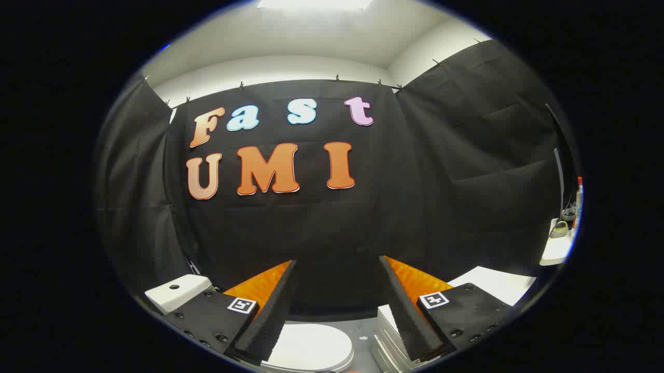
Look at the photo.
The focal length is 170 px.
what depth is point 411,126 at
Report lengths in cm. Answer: 116.1
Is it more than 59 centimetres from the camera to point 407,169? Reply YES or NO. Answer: YES
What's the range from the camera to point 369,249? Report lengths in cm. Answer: 101.9
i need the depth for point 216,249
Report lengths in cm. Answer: 91.9
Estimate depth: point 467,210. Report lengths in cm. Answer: 81.8
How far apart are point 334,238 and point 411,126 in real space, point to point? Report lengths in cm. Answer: 111.8
